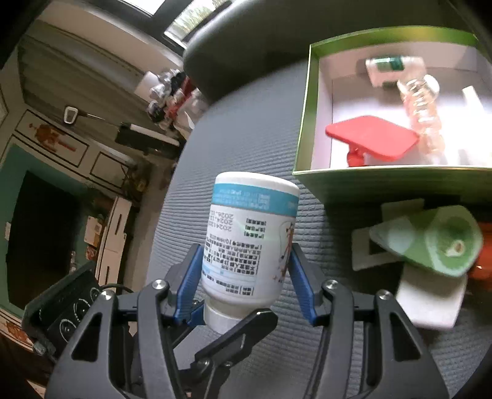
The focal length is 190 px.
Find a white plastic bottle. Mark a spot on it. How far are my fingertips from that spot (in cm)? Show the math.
Where the fingertips would meet: pixel (248, 252), depth ≈ 12.9 cm
White plastic bottle: pixel (249, 242), depth ≈ 9.0 cm
Ahead = object depth − fingertip depth = 9.0 − 12.9 = -3.9 cm
Right of the fingertips ≈ 0.0 cm
Down from the fingertips ≈ -1.6 cm
Total distance = √(ahead² + right² + down²) = √((-3.9)² + 0.0² + (-1.6)²) = 4.2 cm
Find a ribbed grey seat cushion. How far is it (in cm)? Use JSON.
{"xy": [246, 144], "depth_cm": 29.8}
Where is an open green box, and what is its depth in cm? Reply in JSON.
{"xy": [311, 101], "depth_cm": 15.8}
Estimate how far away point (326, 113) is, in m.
0.186
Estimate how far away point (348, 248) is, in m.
0.145
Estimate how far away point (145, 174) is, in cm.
213.0
